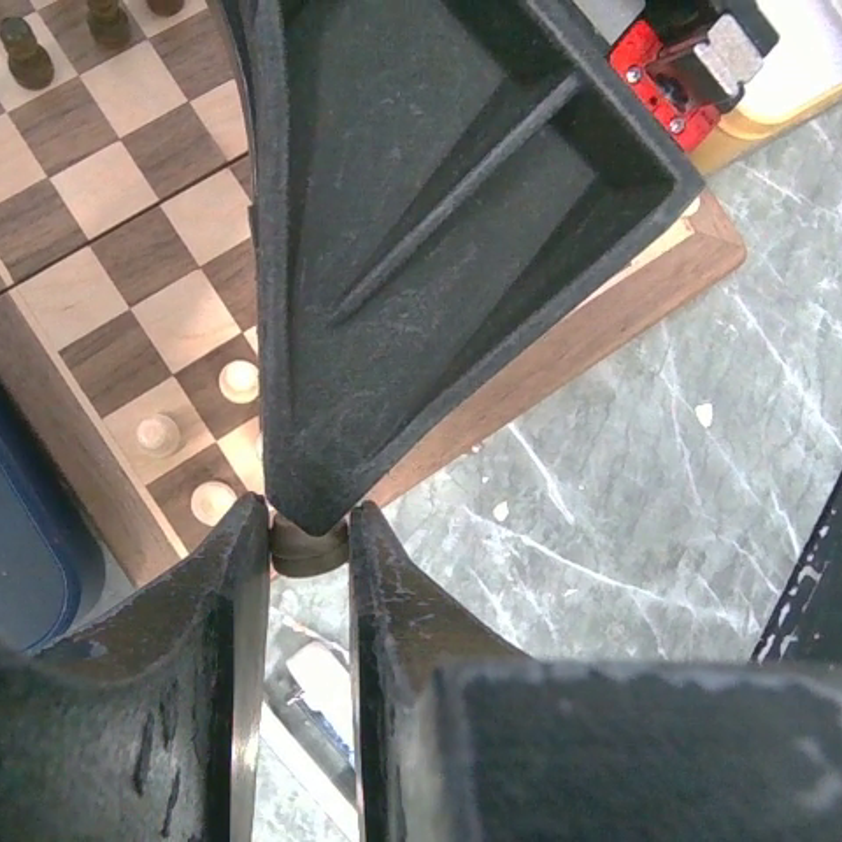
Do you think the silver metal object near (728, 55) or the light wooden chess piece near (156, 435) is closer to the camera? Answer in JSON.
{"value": "silver metal object"}
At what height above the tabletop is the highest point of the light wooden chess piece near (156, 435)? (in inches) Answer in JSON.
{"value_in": 1.1}
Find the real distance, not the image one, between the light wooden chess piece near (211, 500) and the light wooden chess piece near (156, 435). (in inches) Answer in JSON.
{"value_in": 1.2}
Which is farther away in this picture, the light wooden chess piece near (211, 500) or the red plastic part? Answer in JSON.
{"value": "light wooden chess piece"}
